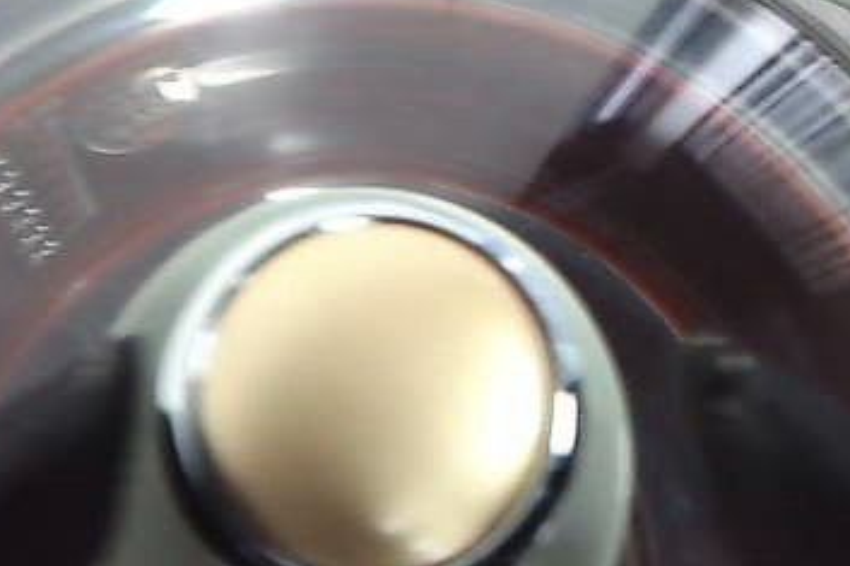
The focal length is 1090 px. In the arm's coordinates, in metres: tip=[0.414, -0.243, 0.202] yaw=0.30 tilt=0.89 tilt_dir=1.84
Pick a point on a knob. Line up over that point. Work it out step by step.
Knob: pixel (379, 398)
Going straight down, the gripper lands at: (412, 366)
Offset right in the picture ≈ -0.004 m
Offset up in the picture ≈ -0.006 m
Picture right, in the arm's axes = (cos(yaw), sin(yaw)) = (cos(0.30), sin(0.30)) = (0.955, 0.296)
Picture up, in the arm's axes = (-sin(yaw), cos(yaw)) = (-0.296, 0.955)
Move = offset right · picture right + offset up · picture up = -0.004 · (0.955, 0.296) + (-0.006) · (-0.296, 0.955) = (-0.002, -0.007) m
Target = tip + move = (0.414, -0.243) + (-0.002, -0.007) = (0.412, -0.250) m
Length of the move = √((-0.002)² + (-0.007)²) = 0.007 m
Lined up to begin with (within 0.02 m)? 0.007 < 0.02, so yes
